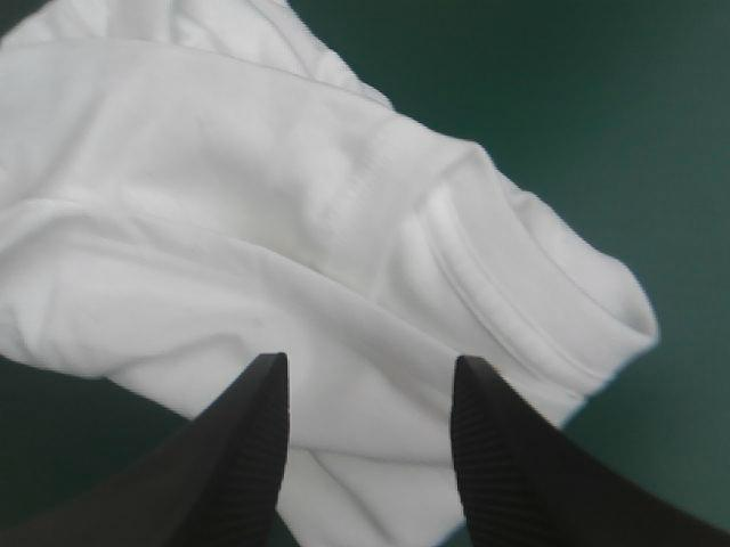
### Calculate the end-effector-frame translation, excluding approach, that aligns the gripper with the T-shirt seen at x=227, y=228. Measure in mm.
52 left, 7 up

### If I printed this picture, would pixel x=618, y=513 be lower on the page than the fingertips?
yes

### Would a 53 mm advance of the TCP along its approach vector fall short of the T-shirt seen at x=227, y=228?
yes

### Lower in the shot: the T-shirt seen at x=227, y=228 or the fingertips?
the fingertips

